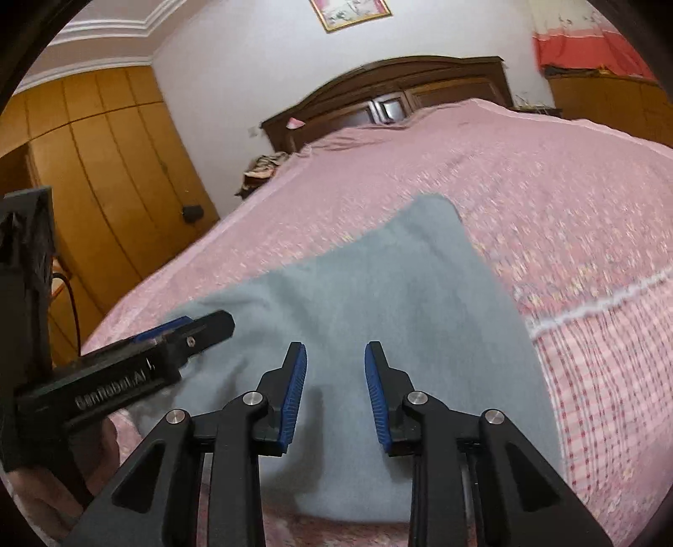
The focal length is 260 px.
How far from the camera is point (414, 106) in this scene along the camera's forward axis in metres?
1.470

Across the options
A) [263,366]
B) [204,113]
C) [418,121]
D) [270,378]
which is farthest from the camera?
[204,113]

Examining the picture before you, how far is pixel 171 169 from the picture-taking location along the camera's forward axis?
1.661m

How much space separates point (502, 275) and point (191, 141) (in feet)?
8.340

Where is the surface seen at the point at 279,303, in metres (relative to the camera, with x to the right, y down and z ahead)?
(-0.044, 0.016, 0.198)

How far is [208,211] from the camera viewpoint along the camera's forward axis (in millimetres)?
2009

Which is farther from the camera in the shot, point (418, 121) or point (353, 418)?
point (418, 121)

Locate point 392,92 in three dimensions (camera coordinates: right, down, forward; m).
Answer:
(0.397, -1.362, 1.458)

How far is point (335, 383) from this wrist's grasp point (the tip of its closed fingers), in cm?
1.6

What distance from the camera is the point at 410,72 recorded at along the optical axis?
1.340m

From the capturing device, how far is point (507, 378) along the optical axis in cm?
8.9

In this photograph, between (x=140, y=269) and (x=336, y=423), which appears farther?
(x=140, y=269)

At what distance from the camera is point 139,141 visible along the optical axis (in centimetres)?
137.0

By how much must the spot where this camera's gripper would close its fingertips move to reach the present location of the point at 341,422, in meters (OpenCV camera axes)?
(0.001, 0.029, -0.019)

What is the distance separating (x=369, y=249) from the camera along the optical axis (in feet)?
0.702

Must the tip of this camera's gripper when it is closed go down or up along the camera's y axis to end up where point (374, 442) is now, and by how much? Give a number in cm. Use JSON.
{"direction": "down", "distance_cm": 3.3}

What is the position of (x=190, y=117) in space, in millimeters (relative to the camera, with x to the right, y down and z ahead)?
(-1312, -1482, 1691)

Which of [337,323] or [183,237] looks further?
[183,237]

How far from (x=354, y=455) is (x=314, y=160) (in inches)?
54.74

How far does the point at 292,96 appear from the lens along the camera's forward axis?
1.591 m

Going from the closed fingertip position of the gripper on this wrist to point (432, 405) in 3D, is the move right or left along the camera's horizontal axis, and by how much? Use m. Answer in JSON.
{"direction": "right", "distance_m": 0.029}

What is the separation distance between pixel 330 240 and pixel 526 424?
0.246 m

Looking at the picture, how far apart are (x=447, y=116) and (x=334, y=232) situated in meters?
1.342

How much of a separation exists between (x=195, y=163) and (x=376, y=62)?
1.747 metres

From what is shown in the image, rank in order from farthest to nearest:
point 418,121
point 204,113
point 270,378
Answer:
point 204,113, point 418,121, point 270,378

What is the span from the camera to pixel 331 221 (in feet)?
1.103

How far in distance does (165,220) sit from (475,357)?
2051 millimetres
